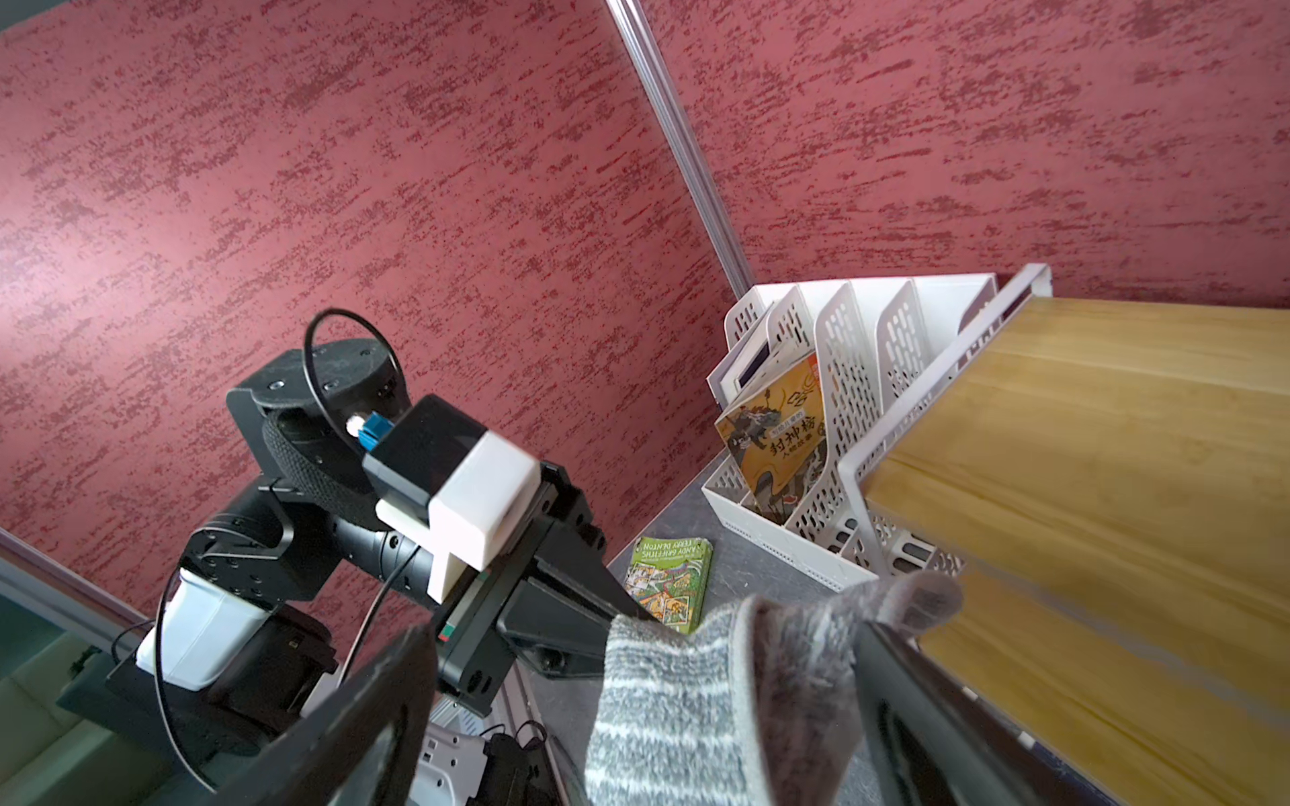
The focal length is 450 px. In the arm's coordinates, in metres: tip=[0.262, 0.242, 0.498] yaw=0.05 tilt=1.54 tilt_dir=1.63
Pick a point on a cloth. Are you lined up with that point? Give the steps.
Cloth: pixel (727, 717)
Spot straight below the gripper: (750, 787)
Offset right in the image ≈ -0.003 m
Offset up in the image ≈ 0.017 m
Image right, in the arm's axes = (cos(yaw), sin(yaw)) = (cos(0.05), sin(0.05)) = (0.999, 0.050)
Image up, in the arm's axes = (-sin(yaw), cos(yaw)) = (-0.050, 0.999)
Move = offset right * image right + offset up * image up = -0.003 * (0.999, 0.050) + 0.017 * (-0.050, 0.999) = (-0.004, 0.017) m
Target = tip + move = (0.262, 0.242) + (-0.004, 0.017) = (0.258, 0.259) m
Length of the move = sqrt((-0.004)^2 + 0.017^2) = 0.017 m
Lined up (within 0.02 m)? 0.017 < 0.02, so yes
